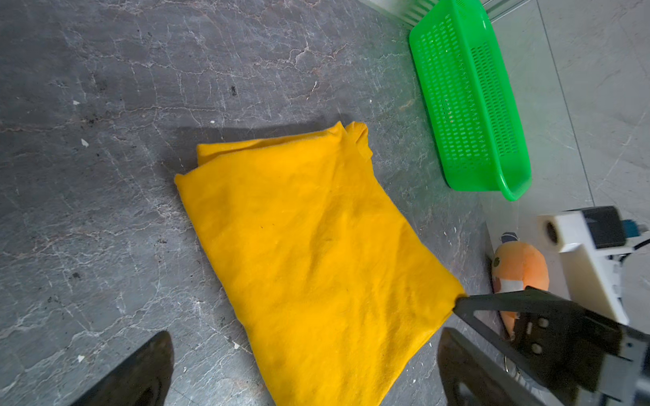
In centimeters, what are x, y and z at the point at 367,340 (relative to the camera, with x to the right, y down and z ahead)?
(3.4, 10.5, 22.3)

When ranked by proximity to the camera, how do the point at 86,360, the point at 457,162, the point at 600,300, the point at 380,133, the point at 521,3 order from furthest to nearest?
the point at 521,3 → the point at 457,162 → the point at 380,133 → the point at 600,300 → the point at 86,360

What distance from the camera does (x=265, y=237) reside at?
19.5 centimetres

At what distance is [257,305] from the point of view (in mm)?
185

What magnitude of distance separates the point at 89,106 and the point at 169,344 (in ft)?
0.517

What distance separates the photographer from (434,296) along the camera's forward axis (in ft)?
0.820

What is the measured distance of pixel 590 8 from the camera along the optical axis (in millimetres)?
529

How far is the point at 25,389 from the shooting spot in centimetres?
12.4

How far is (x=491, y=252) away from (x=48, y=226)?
0.721m

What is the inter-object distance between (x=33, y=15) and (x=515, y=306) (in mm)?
396

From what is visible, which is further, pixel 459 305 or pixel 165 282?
pixel 459 305

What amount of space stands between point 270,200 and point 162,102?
10.5 centimetres

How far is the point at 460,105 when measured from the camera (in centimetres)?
46.4

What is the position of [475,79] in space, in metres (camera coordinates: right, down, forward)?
(0.232, -0.180, 0.431)

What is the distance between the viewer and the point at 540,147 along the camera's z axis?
0.618 metres

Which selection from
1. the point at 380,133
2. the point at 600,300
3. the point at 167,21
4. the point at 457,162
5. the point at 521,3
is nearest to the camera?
the point at 167,21

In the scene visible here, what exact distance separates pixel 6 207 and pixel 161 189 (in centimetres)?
7.4

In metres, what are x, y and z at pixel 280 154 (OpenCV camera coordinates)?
(-0.037, -0.037, 0.216)

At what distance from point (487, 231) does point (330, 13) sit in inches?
21.53

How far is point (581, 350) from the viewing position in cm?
21.7

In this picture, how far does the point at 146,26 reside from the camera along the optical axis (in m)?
0.192

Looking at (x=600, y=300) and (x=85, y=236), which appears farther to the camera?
(x=600, y=300)

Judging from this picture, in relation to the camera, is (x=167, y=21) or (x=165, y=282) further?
(x=167, y=21)
